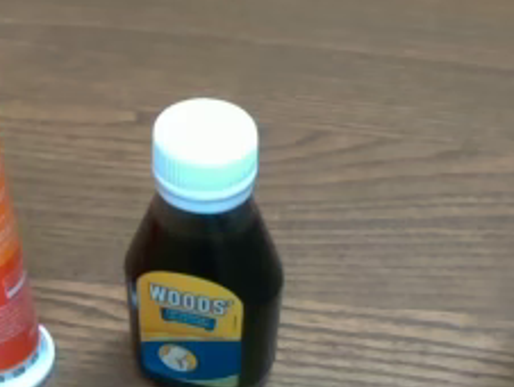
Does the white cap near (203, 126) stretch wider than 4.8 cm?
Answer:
no
